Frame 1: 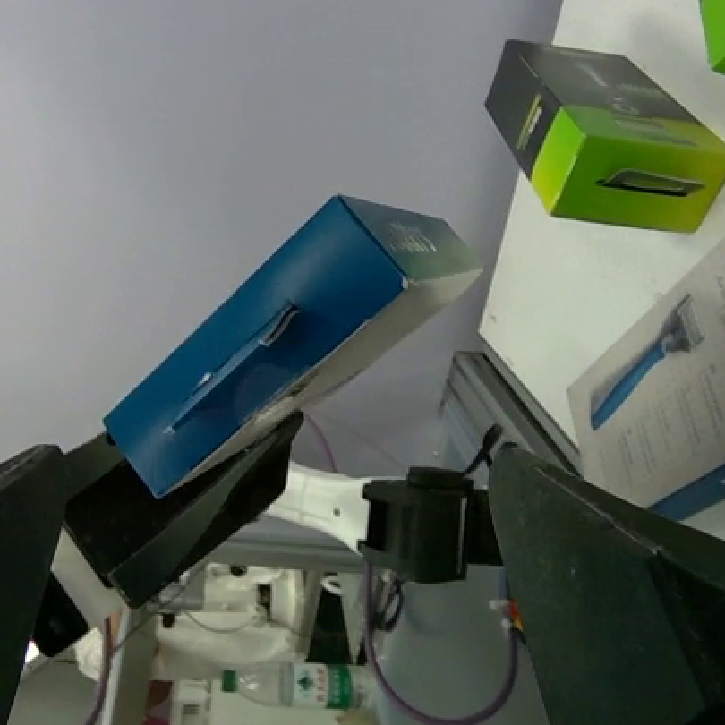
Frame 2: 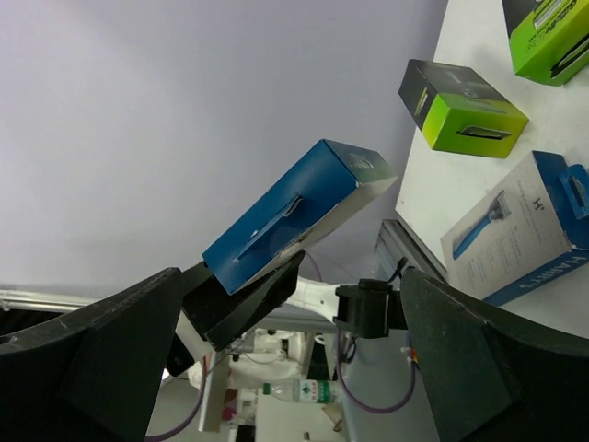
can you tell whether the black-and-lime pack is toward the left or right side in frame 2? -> right
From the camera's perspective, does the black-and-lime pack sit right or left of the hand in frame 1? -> right
